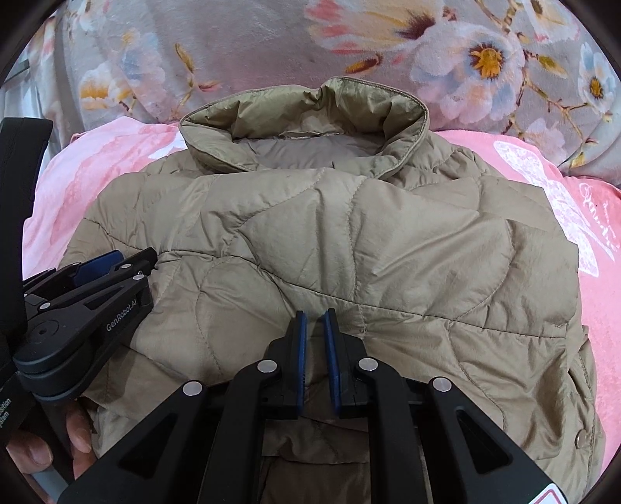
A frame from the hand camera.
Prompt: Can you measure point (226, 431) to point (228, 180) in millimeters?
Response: about 149 mm

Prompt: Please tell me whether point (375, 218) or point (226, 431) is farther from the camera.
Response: point (375, 218)

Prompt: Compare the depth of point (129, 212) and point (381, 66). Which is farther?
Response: point (381, 66)

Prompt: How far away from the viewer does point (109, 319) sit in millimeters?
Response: about 71 mm

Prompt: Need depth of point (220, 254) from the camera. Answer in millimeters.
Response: about 137 mm

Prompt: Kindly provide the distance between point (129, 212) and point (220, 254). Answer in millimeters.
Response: about 131 mm

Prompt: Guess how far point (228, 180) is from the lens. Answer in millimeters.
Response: about 153 mm

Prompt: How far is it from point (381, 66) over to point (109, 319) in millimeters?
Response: about 380 mm

